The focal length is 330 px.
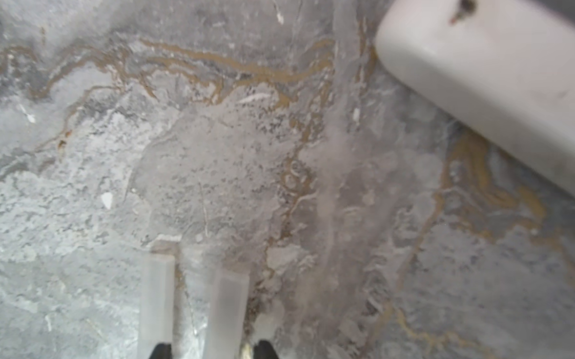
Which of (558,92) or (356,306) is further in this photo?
(356,306)

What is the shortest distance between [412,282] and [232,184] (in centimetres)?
6.3

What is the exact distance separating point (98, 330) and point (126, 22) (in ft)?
0.376

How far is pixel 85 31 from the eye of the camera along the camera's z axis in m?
0.113

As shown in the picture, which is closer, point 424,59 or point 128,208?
point 424,59

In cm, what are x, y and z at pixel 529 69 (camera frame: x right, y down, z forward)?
(4.7, -2.1, 7.9)

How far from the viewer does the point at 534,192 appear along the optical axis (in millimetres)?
108

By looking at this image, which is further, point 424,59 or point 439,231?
point 439,231

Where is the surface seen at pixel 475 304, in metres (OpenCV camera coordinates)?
(0.052, 0.034, 0.111)

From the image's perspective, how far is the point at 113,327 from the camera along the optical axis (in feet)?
0.393

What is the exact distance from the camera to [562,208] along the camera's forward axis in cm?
10.8

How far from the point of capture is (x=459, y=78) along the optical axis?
0.265 ft

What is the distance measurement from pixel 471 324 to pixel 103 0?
0.159 m

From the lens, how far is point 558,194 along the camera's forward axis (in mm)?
107

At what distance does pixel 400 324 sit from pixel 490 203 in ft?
0.139

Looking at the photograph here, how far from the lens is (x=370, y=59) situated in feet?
0.353

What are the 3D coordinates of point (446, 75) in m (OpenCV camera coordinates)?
(0.034, -0.022, 0.082)

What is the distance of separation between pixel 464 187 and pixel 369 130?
1.19 inches

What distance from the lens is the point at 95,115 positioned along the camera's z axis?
115mm

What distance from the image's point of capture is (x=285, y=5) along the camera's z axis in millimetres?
108

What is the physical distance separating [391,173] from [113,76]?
10.2 centimetres
